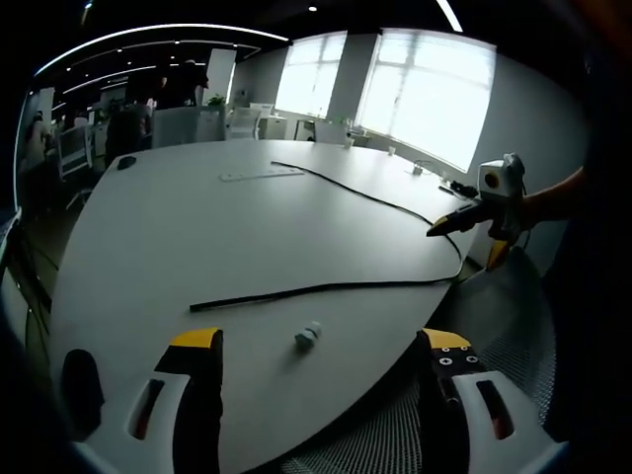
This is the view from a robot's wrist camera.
**Question:** Which object, the spot at pixel column 323, row 118 or the spot at pixel column 281, row 214, has more distance to the camera?
**Answer:** The spot at pixel column 323, row 118 is further.

**Question:** The spot at pixel column 247, row 134 from the spot at pixel column 281, row 214, distance? Measure in inches.
**Answer:** Approximately 119.6 inches.

**Question:** How far away does the spot at pixel column 238, row 229 sit from the point where this was shot? Measure in inches.
**Answer:** Close to 14.3 inches.

**Question:** If I'm looking through this camera, how far away is the spot at pixel column 247, row 134? Measure in inches.
**Answer:** 111.2 inches, roughly.

**Question:** Which is closer to the camera if you compare the spot at pixel column 329, row 191 and the spot at pixel column 401, row 136?
**Answer:** That's the spot at pixel column 329, row 191.

